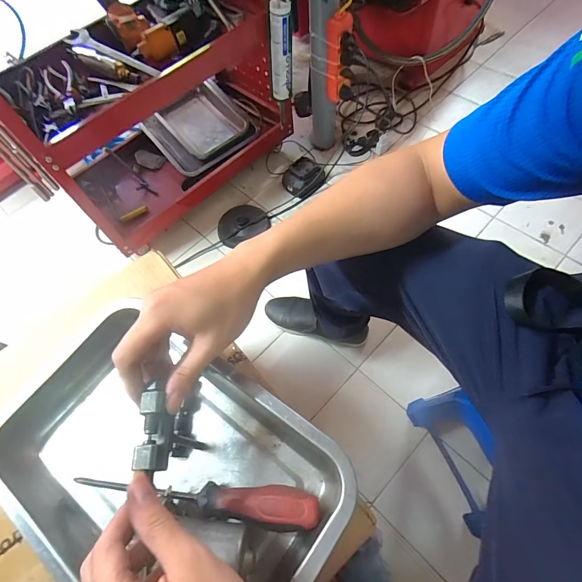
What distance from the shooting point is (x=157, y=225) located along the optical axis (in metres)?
0.978

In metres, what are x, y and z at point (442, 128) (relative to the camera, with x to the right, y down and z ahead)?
(0.490, -0.527, 1.137)

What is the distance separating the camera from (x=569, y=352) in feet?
1.219

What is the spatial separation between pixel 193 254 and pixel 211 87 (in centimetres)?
55.6

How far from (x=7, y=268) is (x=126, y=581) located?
1.211 metres

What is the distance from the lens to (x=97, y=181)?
40.00 inches

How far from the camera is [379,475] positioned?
0.696 m

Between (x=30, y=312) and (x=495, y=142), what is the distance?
124.7 centimetres

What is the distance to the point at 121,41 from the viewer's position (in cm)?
80.4

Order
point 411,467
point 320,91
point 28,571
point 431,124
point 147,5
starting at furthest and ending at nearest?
point 431,124
point 320,91
point 147,5
point 411,467
point 28,571

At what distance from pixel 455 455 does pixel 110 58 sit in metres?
1.136

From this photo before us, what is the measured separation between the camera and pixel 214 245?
0.986 metres

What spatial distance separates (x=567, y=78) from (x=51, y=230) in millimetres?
1196

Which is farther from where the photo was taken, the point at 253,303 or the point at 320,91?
the point at 320,91

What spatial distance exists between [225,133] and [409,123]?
583 mm

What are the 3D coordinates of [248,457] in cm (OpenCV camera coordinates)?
(-4.1, 16.1, 32.0)

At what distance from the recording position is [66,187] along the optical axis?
2.337 feet

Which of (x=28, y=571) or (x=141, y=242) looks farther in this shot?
(x=141, y=242)

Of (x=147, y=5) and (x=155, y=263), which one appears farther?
(x=147, y=5)

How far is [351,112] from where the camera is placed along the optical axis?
3.831ft

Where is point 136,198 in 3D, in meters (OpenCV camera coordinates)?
(-0.461, -0.275, 1.017)

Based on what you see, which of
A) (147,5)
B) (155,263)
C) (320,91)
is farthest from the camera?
(320,91)

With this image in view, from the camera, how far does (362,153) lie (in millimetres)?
1102
